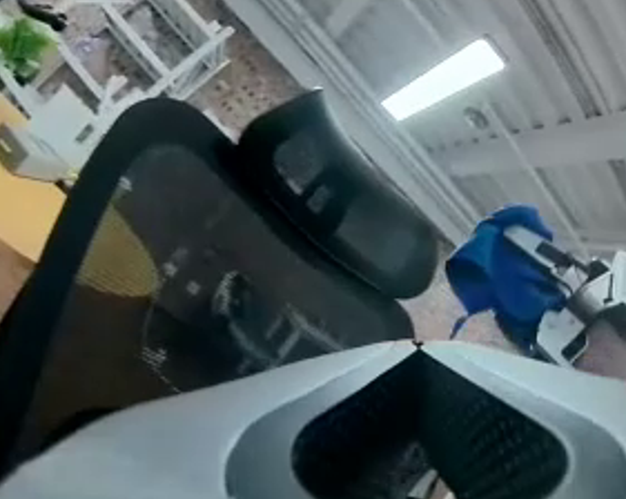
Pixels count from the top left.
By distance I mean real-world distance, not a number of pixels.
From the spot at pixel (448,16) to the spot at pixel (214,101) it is 2046 mm.
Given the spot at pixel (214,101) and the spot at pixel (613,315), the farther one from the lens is the spot at pixel (214,101).
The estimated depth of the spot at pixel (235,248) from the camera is 393 mm.
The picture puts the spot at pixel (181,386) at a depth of 364 mm.
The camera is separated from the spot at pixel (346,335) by 502 mm.
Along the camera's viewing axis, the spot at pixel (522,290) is 310 mm out.
